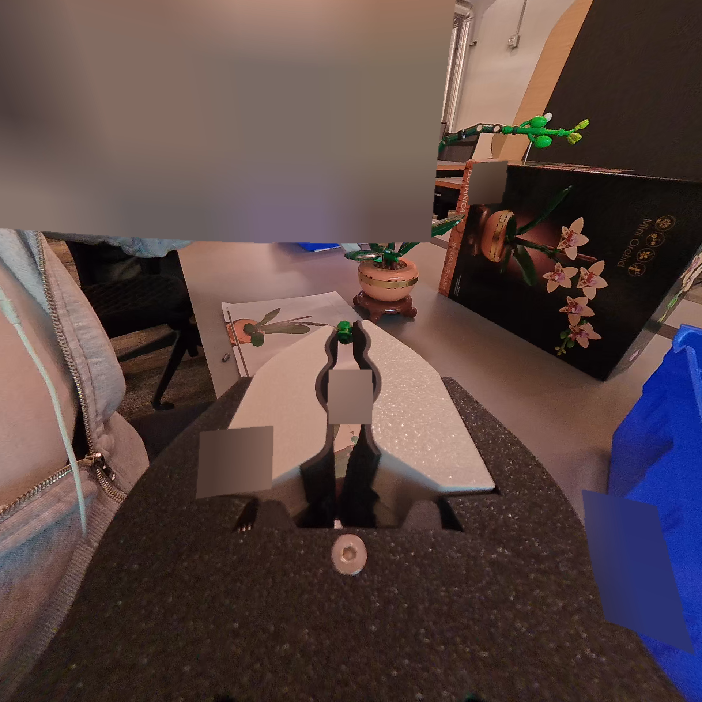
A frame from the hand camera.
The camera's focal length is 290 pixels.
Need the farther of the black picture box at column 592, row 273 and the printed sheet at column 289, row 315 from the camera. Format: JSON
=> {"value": "printed sheet"}
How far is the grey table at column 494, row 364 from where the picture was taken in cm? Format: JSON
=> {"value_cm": 34.4}
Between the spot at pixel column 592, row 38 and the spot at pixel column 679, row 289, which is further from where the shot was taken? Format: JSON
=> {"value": "spot at pixel column 592, row 38"}
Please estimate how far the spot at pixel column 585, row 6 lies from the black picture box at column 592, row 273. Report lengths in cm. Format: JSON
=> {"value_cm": 37.4}
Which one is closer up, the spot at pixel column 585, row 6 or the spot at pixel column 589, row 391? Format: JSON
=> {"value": "spot at pixel column 589, row 391"}
